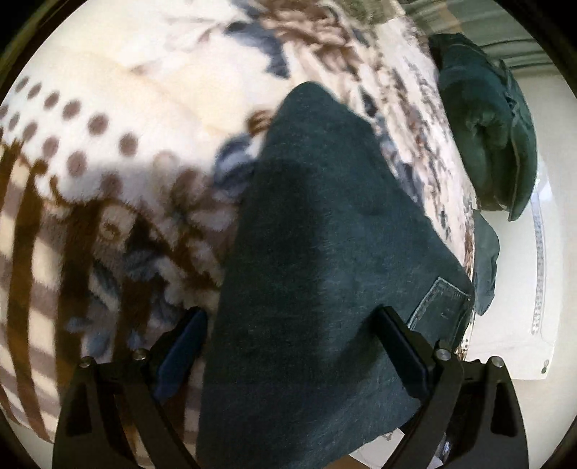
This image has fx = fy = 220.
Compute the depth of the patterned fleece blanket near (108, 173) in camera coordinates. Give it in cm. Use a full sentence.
The patterned fleece blanket near (108, 173) is at a depth of 6.3 centimetres.

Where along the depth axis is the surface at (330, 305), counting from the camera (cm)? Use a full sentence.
The surface at (330, 305) sits 10.2 centimetres from the camera.

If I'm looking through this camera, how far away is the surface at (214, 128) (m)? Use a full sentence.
From the viewpoint of this photo, the surface at (214, 128) is 0.092 metres away.

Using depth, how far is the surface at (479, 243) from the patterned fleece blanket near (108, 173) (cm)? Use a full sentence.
The straight-line distance between the surface at (479, 243) and the patterned fleece blanket near (108, 173) is 80.1 centimetres.

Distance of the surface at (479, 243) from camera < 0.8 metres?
yes

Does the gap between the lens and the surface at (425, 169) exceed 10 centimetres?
yes

